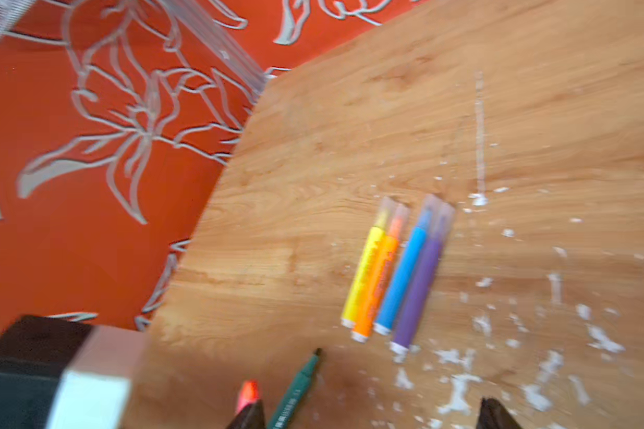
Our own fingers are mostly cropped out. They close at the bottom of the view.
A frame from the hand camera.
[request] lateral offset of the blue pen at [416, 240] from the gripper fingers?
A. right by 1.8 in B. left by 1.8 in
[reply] A
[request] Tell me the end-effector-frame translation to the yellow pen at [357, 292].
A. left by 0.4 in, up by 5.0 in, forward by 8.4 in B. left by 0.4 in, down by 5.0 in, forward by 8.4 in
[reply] B
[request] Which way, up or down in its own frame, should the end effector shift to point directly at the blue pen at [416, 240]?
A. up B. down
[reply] B
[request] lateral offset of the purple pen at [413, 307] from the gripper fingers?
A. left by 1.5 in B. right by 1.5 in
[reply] B
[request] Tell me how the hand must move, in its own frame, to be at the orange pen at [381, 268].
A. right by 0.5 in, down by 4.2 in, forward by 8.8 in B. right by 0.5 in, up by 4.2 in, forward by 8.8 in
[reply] A
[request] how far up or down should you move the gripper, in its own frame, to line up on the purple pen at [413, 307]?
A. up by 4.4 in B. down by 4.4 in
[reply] B
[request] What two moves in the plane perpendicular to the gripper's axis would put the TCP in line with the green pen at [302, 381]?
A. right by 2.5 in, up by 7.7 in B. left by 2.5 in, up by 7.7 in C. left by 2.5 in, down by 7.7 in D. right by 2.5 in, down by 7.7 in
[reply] C
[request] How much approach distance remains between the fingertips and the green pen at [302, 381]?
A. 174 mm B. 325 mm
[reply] A
